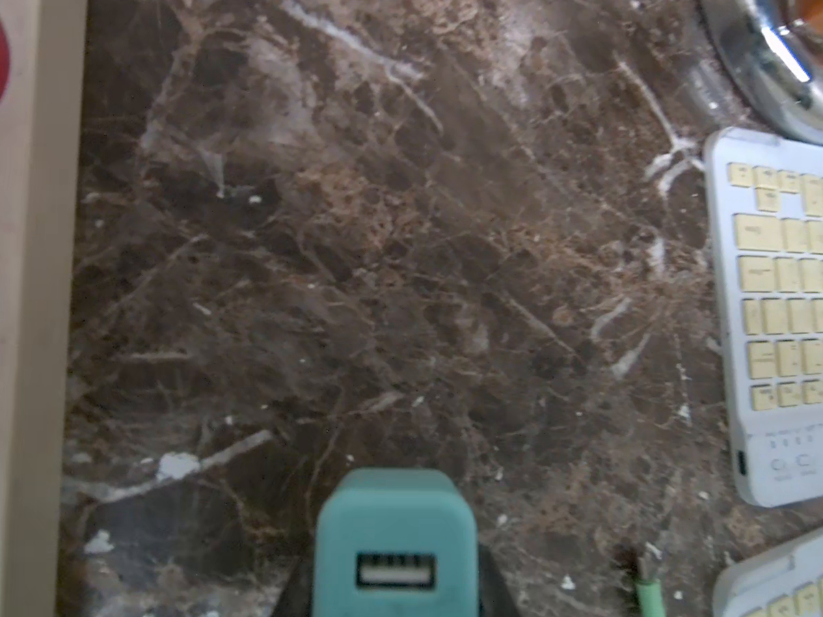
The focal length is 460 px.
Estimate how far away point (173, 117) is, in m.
0.126
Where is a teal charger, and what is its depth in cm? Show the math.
Pixel: (394, 611)
Edges: (312, 597), (478, 597)
Size in the image = 478 − 312 = 166 px
Real size ≈ 2.5 cm
Distance = focal length × real size ÷ size in the image = 460 × 2.5 ÷ 166 = 6.9 cm
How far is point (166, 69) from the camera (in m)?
0.126
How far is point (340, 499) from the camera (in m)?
0.074
